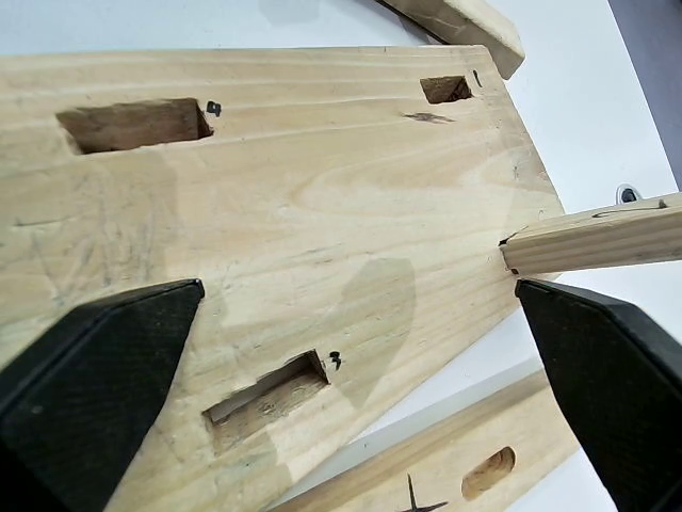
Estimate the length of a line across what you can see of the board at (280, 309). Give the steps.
Physical size ≈ 14.9 cm
Endpoints: (276, 50), (284, 489)
Size in the image = √((284 - 276)² + (489 - 50)²) = 439 px
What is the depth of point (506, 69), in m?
0.215
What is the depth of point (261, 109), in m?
0.115
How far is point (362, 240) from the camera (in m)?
0.120
